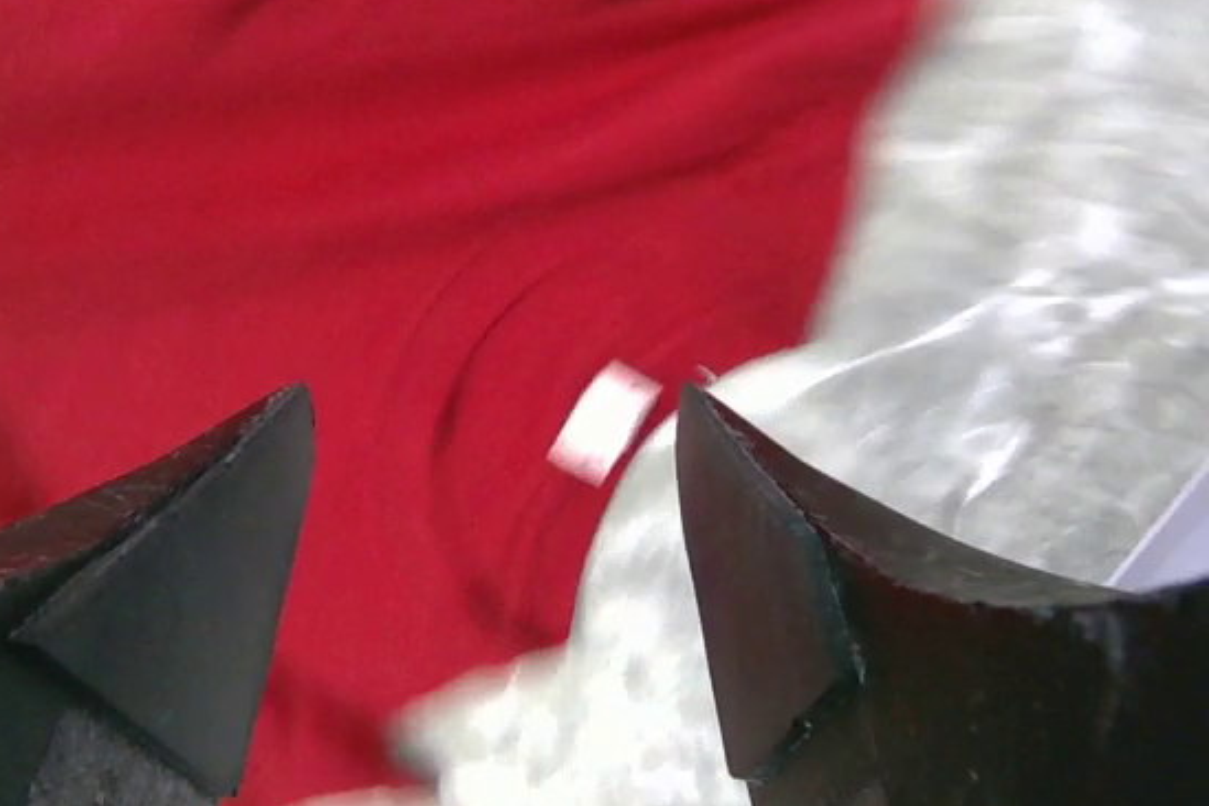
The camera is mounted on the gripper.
The object referred to as the small white neck label seen at (x=600, y=430) is roughly four centimetres long.
From the red t-shirt seen at (x=423, y=95) to the small white neck label seen at (x=600, y=430) it is thirteen centimetres.
Seen from the camera, the small white neck label seen at (x=600, y=430) lies at a depth of thirty centimetres.
